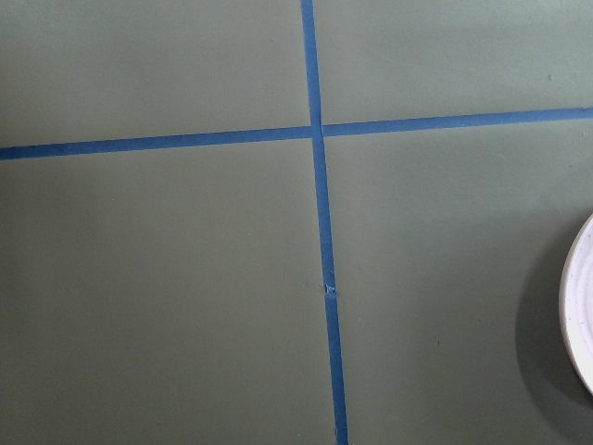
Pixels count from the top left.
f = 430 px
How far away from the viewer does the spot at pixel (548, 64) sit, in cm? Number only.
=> 37.3
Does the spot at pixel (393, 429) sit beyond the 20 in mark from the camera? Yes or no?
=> No
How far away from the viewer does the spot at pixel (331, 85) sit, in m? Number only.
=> 0.364
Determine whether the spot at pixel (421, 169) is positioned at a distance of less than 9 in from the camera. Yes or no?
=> No
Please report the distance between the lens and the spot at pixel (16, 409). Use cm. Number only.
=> 35.1
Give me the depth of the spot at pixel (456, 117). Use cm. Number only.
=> 36.9
